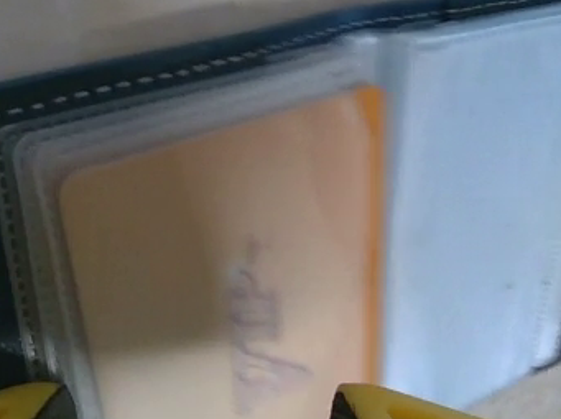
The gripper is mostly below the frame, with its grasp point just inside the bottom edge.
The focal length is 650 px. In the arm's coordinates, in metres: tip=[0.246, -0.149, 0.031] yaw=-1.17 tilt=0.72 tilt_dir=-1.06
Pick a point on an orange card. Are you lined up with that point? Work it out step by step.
Orange card: pixel (221, 268)
Where the gripper would land if it went straight down: (171, 391)
Gap right in the picture ~ 0.009 m
Gap up in the picture ~ 0.019 m
Picture right, in the arm's axes = (cos(yaw), sin(yaw)) = (cos(-1.17), sin(-1.17)) = (0.390, -0.921)
Picture up, in the arm's axes = (-sin(yaw), cos(yaw)) = (0.921, 0.390)
Move = gap right * picture right + gap up * picture up = 0.009 * (0.390, -0.921) + 0.019 * (0.921, 0.390) = (0.021, -0.001) m
Goal = tip + move = (0.246, -0.149) + (0.021, -0.001) = (0.267, -0.150) m
Distance to move = sqrt(0.021**2 + (-0.001)**2) = 0.021 m
Lined up (within 0.02 m)? 0.021 >= 0.02, so no
